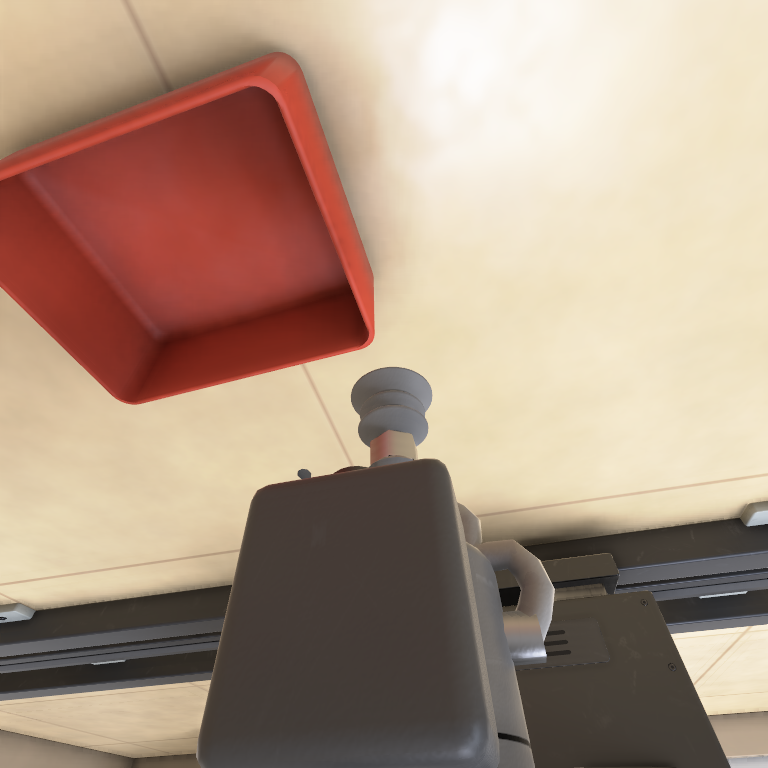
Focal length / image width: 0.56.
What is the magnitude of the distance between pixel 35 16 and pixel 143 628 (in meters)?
0.596

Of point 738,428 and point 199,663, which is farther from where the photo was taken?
point 199,663

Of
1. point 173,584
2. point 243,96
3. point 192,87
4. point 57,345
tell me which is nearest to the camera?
point 192,87

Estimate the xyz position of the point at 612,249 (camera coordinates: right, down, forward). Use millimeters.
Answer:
(131, -77, 255)

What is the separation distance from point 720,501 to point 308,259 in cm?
47.1

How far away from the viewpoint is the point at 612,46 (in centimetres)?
19.0

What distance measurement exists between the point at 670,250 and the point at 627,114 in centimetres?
8.6

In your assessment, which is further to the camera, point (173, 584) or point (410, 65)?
point (173, 584)

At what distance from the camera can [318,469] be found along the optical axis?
0.393m

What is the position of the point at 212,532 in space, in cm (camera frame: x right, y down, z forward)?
(-18.0, 15.6, 46.4)

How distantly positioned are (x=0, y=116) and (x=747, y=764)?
1857 millimetres

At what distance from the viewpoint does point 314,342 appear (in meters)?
0.235

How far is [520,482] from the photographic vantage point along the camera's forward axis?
0.415m

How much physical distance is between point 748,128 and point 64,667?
3.479 ft

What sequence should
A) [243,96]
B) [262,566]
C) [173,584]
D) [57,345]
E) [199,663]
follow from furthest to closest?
[199,663] → [173,584] → [57,345] → [243,96] → [262,566]

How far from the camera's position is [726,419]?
361 mm

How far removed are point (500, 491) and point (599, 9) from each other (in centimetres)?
35.5

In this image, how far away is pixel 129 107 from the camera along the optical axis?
200 millimetres

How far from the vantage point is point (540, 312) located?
0.283m

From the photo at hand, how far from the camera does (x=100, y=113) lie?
202 mm

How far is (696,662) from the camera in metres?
0.855

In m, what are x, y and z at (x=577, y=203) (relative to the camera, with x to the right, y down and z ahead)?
(0.103, -0.096, 0.236)
